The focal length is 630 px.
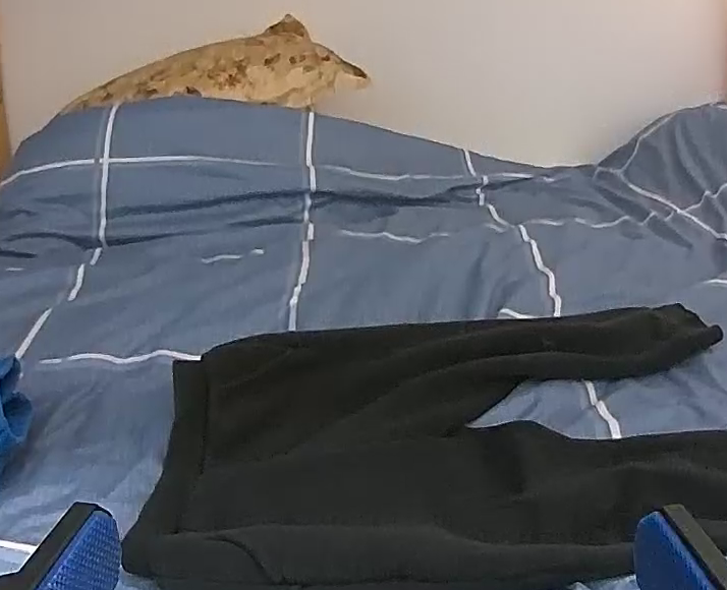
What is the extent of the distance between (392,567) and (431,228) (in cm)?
67.2

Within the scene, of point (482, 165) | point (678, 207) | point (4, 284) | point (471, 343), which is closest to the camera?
point (471, 343)

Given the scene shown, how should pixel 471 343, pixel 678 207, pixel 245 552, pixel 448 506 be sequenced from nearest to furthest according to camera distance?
pixel 245 552, pixel 448 506, pixel 471 343, pixel 678 207

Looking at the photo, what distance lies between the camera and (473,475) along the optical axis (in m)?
0.45

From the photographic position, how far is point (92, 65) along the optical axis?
131.5 cm

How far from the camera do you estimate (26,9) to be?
125.8 cm

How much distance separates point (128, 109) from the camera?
95.5cm

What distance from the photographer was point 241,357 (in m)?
0.55

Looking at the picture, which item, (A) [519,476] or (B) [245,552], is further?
(A) [519,476]

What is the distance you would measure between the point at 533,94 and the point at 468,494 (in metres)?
1.14

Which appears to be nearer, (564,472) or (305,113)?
(564,472)

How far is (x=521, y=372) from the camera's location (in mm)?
556

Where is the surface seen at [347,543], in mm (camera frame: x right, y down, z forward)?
(-10, 146, 348)

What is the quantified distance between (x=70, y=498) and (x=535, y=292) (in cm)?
54.7

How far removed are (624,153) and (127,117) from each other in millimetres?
998

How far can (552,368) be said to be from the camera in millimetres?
562

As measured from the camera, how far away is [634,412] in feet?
1.67

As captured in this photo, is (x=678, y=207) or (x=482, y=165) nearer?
(x=678, y=207)

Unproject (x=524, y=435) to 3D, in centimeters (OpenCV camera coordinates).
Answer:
(12.5, 10.9, 46.6)

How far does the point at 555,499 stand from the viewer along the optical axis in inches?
15.76

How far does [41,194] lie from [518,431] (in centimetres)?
84.0

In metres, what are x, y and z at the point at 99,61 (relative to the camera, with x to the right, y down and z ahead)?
(-0.622, -0.557, 1.311)

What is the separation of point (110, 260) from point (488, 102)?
89.7 cm
